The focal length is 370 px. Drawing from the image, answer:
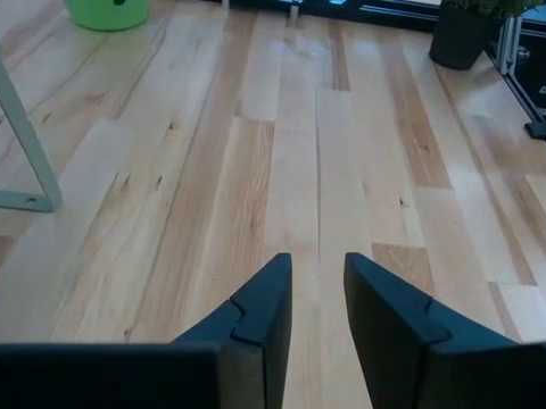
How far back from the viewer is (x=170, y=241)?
0.279 metres

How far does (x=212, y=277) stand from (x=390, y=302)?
203 millimetres

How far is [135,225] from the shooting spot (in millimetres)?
286

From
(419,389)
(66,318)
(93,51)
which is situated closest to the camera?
(419,389)

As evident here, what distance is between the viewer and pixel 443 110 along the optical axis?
439mm

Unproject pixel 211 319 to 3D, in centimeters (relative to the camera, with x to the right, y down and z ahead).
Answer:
(-1.1, 2.1, 6.7)

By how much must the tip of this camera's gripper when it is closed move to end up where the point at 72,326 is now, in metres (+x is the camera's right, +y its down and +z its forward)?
(-0.139, 0.056, 0.122)

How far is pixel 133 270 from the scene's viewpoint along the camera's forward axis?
0.854 feet

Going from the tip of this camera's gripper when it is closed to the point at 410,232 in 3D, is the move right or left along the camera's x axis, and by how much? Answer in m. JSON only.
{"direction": "right", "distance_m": 0.101}

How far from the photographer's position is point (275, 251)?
281 millimetres

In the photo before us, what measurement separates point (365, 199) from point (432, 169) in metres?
0.091

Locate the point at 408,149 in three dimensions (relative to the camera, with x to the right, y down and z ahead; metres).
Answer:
(0.143, -0.058, 0.381)

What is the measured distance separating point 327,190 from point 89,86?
0.279m

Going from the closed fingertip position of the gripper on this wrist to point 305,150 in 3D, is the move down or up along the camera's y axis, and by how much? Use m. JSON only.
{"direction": "up", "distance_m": 0.073}

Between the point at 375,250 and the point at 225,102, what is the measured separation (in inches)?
9.01

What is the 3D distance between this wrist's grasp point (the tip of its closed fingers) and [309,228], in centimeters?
19.1

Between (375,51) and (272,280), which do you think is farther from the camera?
(375,51)

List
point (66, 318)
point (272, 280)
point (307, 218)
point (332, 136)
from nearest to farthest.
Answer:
1. point (272, 280)
2. point (66, 318)
3. point (307, 218)
4. point (332, 136)

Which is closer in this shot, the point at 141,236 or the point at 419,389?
the point at 419,389

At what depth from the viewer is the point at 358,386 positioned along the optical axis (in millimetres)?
220

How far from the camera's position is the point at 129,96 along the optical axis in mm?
396

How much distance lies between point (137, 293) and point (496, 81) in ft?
1.750

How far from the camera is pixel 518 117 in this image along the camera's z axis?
0.447 metres

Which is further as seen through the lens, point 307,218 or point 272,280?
point 307,218

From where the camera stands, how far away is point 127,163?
1.083 feet

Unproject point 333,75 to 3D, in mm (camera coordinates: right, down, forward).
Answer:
(78, -164, 467)

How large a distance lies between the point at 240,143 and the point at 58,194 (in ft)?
0.527
